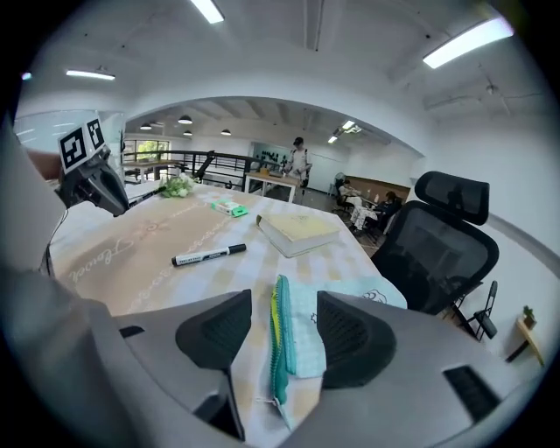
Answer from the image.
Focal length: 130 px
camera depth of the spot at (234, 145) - 470.9 centimeters
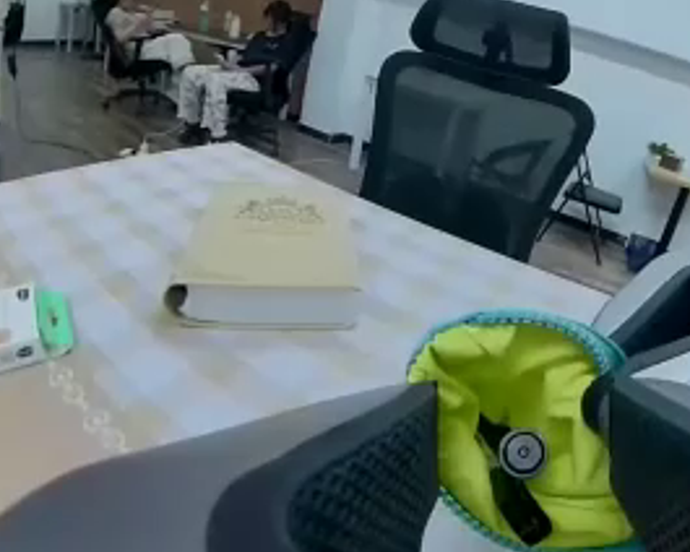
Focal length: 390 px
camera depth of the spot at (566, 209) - 273.8 centimeters
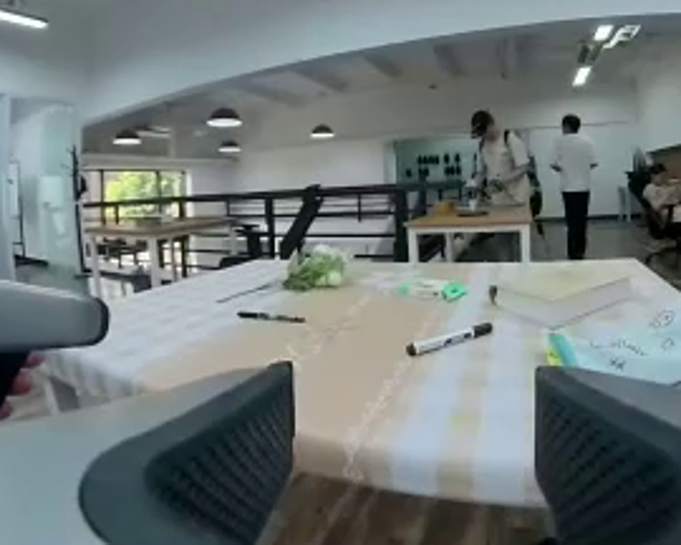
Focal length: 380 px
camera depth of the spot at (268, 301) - 87.5 centimeters
